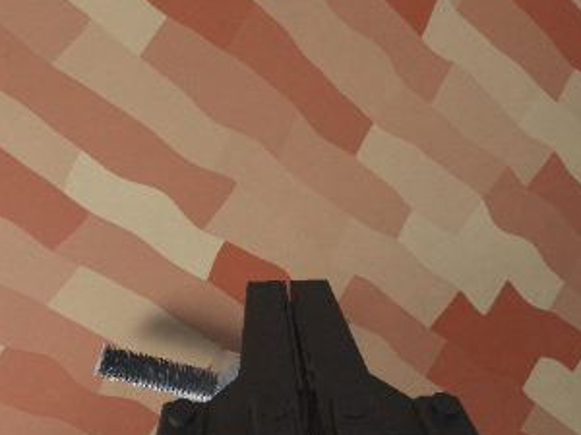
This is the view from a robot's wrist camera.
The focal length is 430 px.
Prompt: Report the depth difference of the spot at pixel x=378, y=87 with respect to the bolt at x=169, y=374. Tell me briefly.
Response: I'd say 51 mm.

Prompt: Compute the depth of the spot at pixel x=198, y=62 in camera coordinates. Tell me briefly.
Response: That's 261 mm.

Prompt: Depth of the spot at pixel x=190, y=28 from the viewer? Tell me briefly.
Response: Close to 257 mm.

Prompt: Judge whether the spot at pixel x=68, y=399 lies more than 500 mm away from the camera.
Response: Nope.

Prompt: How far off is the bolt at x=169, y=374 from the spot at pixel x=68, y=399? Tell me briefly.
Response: roughly 74 mm

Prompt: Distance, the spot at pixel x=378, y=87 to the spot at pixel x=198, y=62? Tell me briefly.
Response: Best guess: 121 mm.

